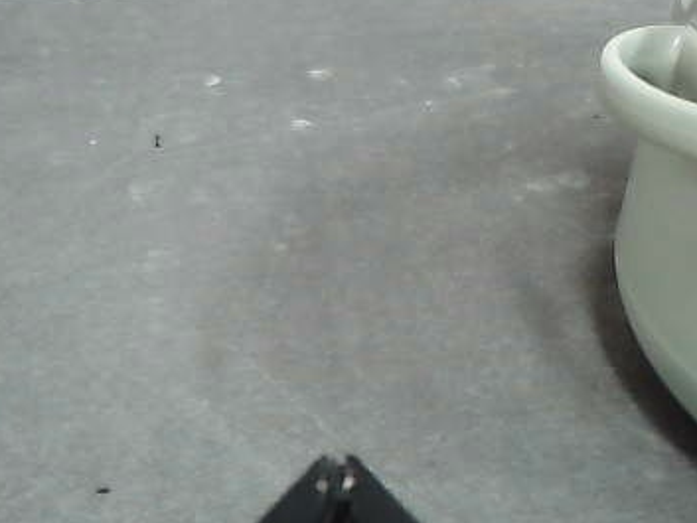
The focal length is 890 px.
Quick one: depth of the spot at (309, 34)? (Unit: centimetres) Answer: 61.3 centimetres
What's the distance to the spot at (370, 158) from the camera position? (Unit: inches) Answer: 17.9 inches
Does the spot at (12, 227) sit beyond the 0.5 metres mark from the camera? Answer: no
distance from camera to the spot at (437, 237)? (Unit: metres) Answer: 0.391 metres
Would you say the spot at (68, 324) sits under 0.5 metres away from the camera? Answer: yes
